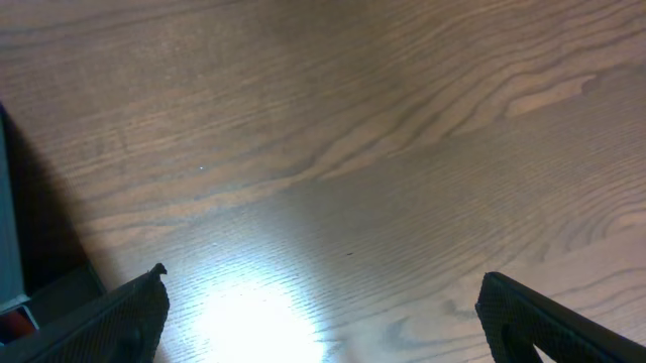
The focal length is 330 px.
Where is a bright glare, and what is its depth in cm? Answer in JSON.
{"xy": [252, 328], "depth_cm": 34.9}
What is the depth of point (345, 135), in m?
0.344
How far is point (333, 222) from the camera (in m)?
0.351
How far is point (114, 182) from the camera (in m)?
0.316
